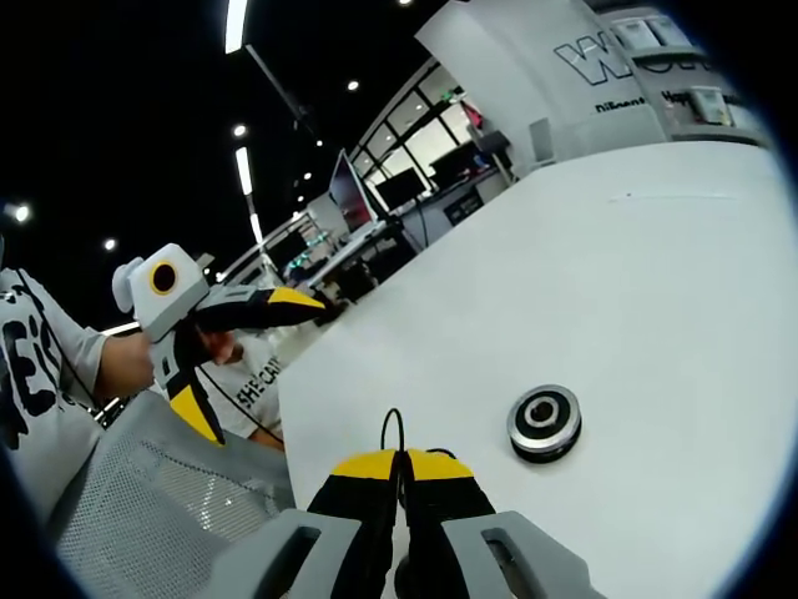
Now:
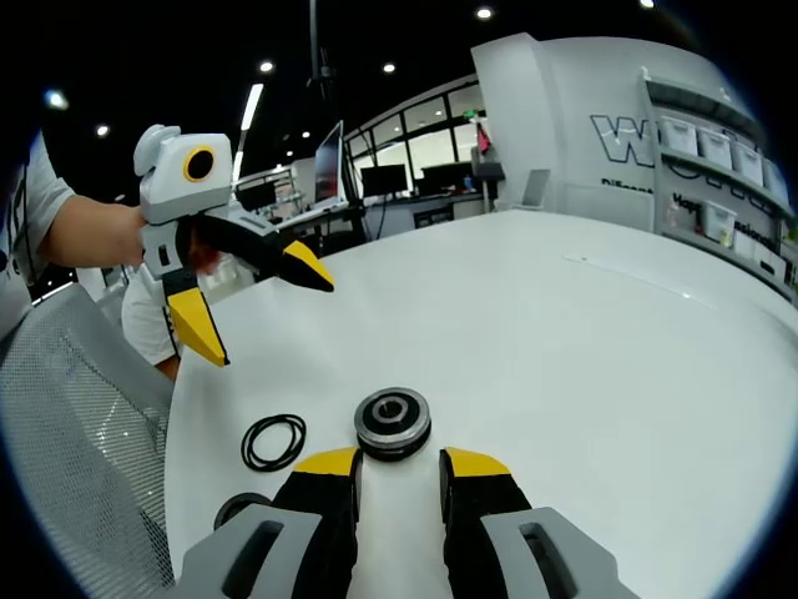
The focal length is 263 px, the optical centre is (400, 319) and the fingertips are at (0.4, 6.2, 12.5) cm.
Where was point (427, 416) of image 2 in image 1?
[577, 410]
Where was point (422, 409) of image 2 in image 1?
[571, 405]
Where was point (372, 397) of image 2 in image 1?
[519, 402]
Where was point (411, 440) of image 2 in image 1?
[568, 437]
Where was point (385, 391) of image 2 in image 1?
[531, 393]
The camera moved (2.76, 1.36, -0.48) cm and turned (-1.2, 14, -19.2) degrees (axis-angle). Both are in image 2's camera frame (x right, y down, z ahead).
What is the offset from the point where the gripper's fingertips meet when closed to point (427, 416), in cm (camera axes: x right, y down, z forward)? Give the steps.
Same point in image 1: (577, 410)
Lens distortion: too large to triangulate
Depth ≈ 13.3 cm
Right of the camera ≈ 1.4 cm
Down from the camera ≈ 5.1 cm
Offset = (right, down, depth) - fingertips = (1.4, 5.1, 13.3) - (0.4, 6.2, 12.5) = (1.0, -1.1, 0.8) cm
Between the fingers? maybe
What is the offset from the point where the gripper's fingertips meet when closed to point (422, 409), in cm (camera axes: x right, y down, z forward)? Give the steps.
Same point in image 1: (571, 405)
Lens distortion: too large to triangulate
Depth ≈ 13.6 cm
Right of the camera ≈ 1.1 cm
Down from the camera ≈ 4.9 cm
Offset = (right, down, depth) - fingertips = (1.1, 4.9, 13.6) - (0.4, 6.2, 12.5) = (0.7, -1.3, 1.1) cm
Between the fingers? maybe
